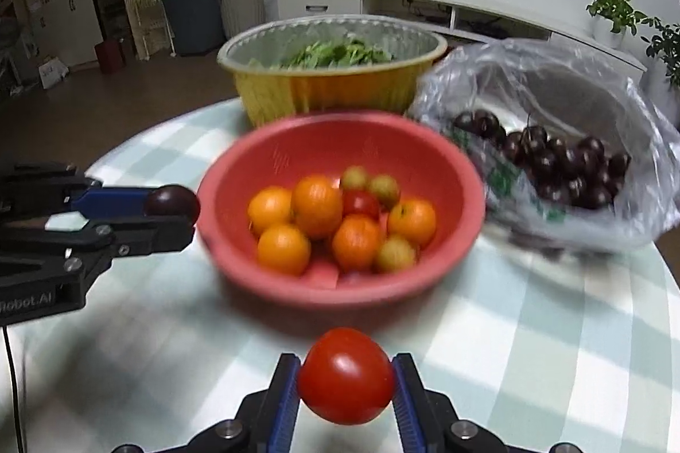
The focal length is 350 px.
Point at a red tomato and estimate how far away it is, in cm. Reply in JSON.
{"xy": [348, 374], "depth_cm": 10.4}
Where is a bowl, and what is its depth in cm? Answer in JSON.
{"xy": [296, 147], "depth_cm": 28.8}
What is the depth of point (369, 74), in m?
0.259
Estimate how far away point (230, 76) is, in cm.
166.7
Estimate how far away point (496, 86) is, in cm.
29.8
